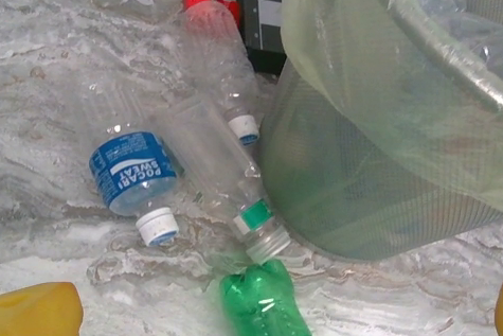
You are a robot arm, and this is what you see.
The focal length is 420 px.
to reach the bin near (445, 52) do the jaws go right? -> Yes
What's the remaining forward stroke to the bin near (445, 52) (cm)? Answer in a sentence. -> Along the tool axis, the bin near (445, 52) sits beyond the tool tip by 10.4 centimetres.
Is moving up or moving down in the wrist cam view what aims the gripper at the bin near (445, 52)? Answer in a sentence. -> The gripper, to aim squarely at the bin near (445, 52), must move in the image up.
